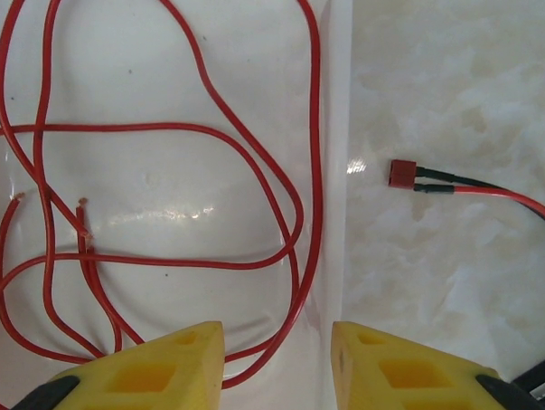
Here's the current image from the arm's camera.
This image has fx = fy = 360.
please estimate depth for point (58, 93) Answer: 6.4 inches.
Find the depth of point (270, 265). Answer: 6.8 inches.
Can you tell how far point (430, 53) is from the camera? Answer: 6.5 inches.
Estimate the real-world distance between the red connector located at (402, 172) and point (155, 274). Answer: 5.1 inches.
